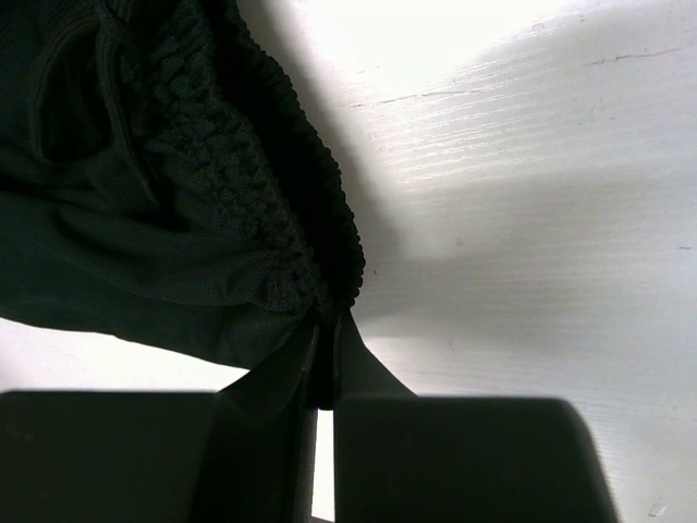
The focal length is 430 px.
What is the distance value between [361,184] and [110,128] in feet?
0.322

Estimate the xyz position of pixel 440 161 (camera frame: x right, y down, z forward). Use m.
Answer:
(0.029, -0.034, 0.136)

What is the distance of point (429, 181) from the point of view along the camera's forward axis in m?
0.141

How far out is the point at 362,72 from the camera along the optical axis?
129 mm

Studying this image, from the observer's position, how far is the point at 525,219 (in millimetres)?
137

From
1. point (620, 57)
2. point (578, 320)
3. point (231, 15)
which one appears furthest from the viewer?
point (578, 320)

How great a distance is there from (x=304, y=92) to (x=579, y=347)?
133 mm

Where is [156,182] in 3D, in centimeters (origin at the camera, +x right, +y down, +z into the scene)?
(-7.4, -3.3, 16.4)

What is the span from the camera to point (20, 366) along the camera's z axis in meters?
0.387

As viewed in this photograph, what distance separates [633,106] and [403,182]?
0.219ft

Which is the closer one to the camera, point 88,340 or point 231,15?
point 231,15

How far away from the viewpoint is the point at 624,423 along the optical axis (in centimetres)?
16.9

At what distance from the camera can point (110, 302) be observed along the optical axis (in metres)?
0.211

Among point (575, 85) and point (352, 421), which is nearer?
point (352, 421)

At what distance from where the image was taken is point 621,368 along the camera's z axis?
0.155 m

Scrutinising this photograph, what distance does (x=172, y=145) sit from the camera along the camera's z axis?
5.95 inches

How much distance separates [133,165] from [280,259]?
65 mm
